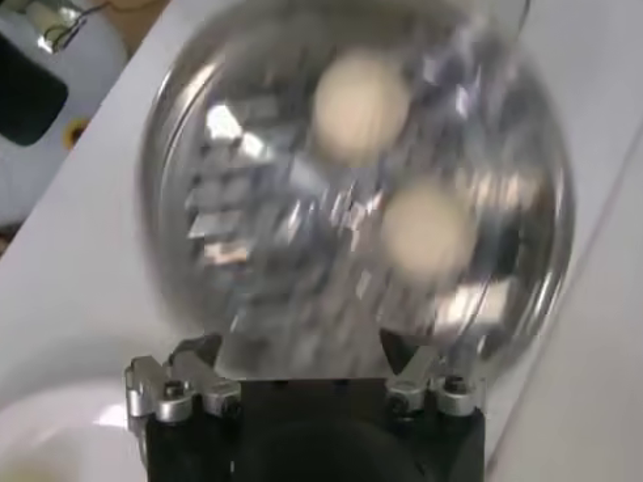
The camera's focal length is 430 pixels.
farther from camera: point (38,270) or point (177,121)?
Point (38,270) is further.
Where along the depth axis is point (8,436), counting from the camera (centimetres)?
About 38.9 centimeters from the camera.
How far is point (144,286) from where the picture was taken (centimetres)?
The camera is 44.7 centimeters from point (144,286).
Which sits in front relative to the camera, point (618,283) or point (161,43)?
Should be point (161,43).
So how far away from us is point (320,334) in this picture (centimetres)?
Its depth is about 33.3 centimeters.
